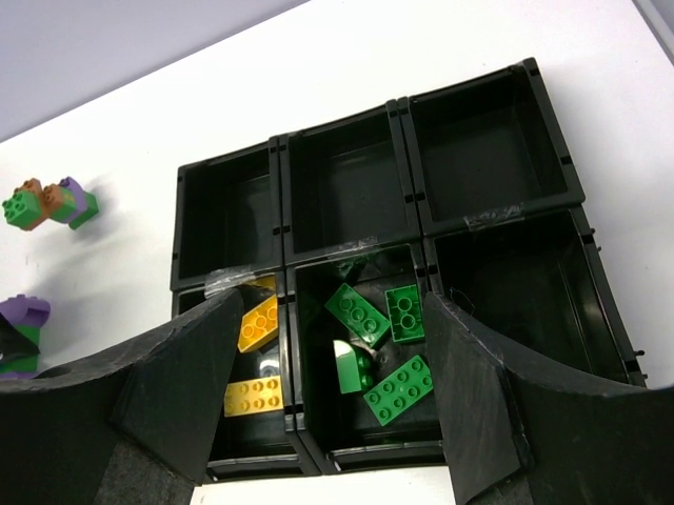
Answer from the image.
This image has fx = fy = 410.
- If the photo is rotated 180 degrees, on which side of the purple brick located at (x=26, y=310) does the green lego located at (x=408, y=384) appear, left or right?
- Left
- If a spotlight sweeping sideways lit the purple brick located at (x=26, y=310) first and then the small green brick located at (x=352, y=360), which way was it moving, left or right?
- Right
